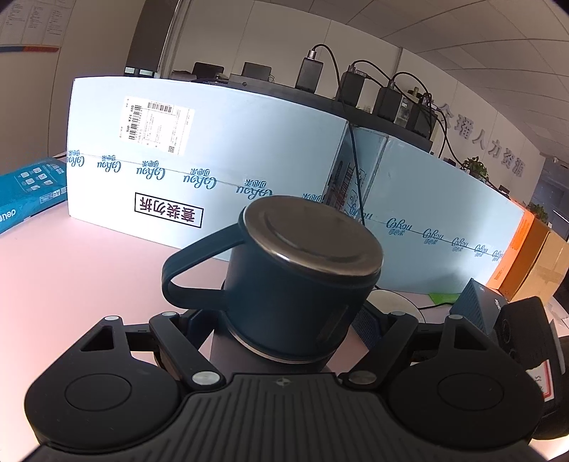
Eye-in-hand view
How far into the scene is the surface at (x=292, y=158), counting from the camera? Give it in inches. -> Depth: 14.6in.
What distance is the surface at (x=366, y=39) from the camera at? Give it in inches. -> The surface at (x=366, y=39) sits about 120.9in away.
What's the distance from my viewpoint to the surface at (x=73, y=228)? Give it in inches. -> It's about 15.3in away.
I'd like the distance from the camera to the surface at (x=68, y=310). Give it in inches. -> 9.8in.
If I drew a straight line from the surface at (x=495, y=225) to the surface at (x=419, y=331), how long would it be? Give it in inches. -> Roughly 22.4in in a straight line.
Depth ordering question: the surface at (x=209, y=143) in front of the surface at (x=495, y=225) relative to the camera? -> yes
